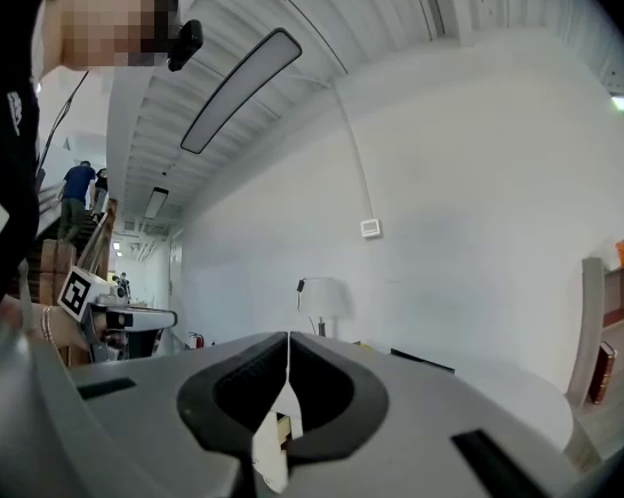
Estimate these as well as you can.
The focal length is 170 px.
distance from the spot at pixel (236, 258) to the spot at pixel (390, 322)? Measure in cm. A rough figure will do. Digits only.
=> 135
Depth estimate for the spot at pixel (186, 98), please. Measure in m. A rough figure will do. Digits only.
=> 0.93
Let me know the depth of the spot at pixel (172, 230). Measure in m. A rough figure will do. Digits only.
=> 3.18
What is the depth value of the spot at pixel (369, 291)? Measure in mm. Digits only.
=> 844
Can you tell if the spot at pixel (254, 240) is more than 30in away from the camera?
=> Yes.
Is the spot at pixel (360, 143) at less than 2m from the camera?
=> Yes.
